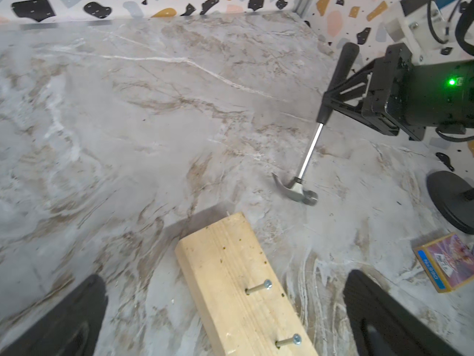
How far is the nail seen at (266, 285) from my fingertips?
roughly 17.1 cm

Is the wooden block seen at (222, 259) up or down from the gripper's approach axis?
down

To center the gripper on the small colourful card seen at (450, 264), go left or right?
right

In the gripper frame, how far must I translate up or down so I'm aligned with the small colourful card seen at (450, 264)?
down: 21.7 cm

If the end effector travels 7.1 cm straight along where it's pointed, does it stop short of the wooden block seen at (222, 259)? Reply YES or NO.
YES

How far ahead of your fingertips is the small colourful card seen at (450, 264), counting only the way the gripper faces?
roughly 18.4 cm

